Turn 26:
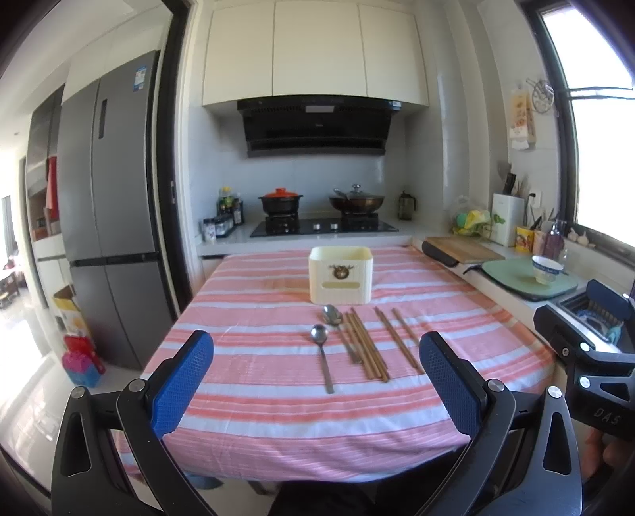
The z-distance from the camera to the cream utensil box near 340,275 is 606 millimeters.
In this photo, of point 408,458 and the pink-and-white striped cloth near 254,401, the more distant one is the pink-and-white striped cloth near 254,401.
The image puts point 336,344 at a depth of 480 millimeters.
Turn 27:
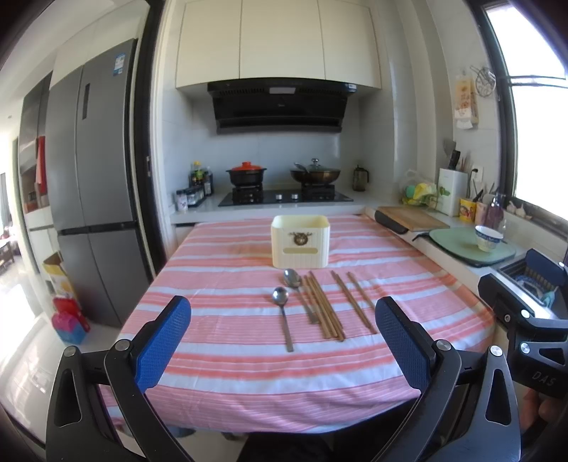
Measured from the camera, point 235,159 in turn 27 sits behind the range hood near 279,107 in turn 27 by 251 millimeters.
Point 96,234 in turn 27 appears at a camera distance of 943 millimeters.
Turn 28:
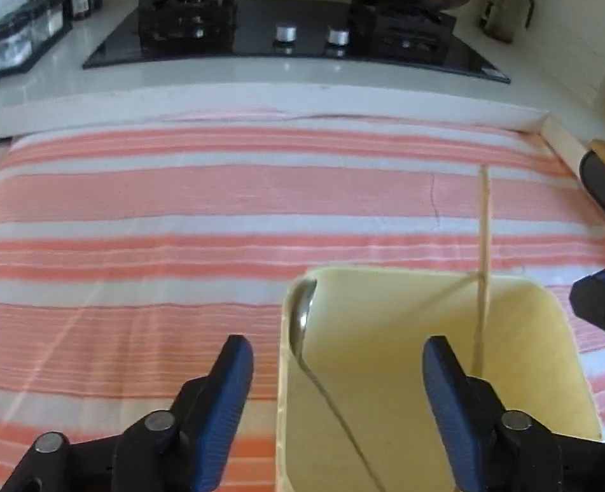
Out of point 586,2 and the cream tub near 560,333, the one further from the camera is point 586,2.
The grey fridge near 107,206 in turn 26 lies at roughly 879 millimeters from the camera.
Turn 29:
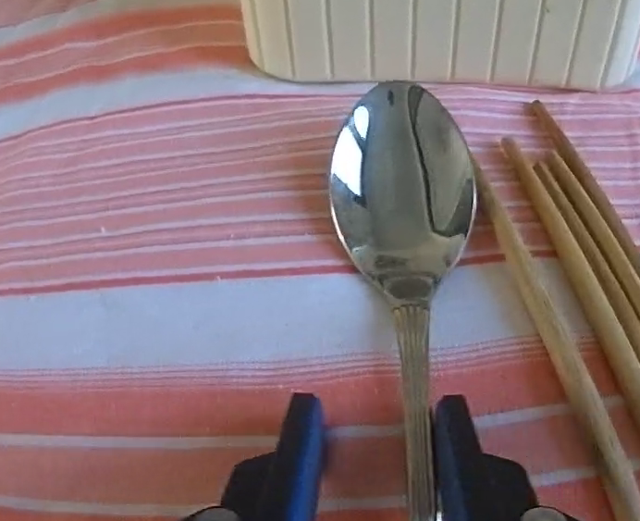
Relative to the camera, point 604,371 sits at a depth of 126 millimeters.
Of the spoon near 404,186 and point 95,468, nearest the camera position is point 95,468.
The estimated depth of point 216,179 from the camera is 177 millimeters.
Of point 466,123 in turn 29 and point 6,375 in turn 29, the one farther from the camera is point 466,123 in turn 29.
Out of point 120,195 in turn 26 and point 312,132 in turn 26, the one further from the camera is point 312,132 in turn 26.
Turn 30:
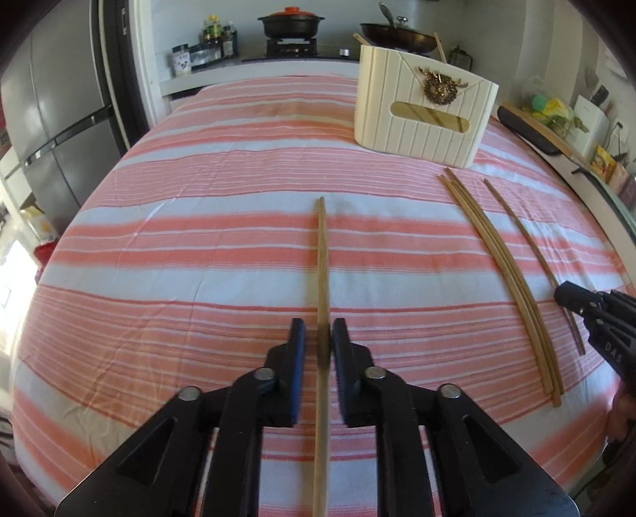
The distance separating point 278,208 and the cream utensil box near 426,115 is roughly 192 millimeters.
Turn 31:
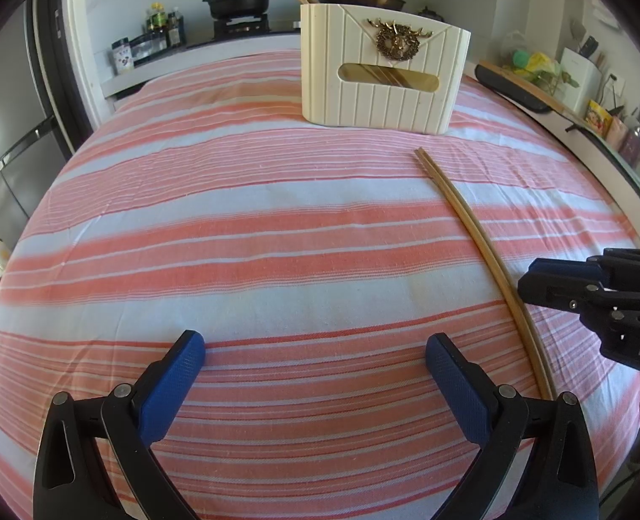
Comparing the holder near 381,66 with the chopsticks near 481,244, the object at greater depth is the holder.
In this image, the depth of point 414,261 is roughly 137 millimeters.
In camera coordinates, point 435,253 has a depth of 140 millimeters.
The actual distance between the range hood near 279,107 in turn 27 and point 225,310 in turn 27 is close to 1286 millimeters.
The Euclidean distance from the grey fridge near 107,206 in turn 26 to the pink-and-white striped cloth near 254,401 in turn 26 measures 1200 millimeters.
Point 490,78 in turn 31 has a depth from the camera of 433 millimeters.
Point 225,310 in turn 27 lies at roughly 453 millimeters from the camera.
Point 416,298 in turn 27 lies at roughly 452 millimeters from the camera.
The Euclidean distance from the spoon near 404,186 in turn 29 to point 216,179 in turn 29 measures 63 millimeters.
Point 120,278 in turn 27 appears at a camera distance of 1051 millimeters.
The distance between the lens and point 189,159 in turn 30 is 240 millimeters.
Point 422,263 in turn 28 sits 371 millimeters from the camera.
